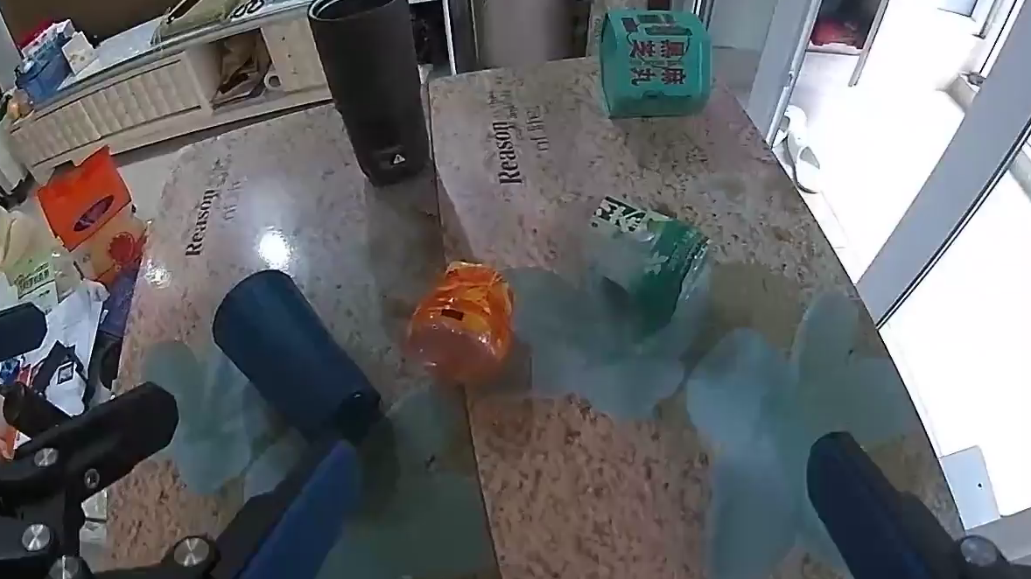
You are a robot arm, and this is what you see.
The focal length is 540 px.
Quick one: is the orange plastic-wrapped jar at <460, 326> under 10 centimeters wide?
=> yes
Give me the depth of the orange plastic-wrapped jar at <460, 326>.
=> 32.0 centimeters
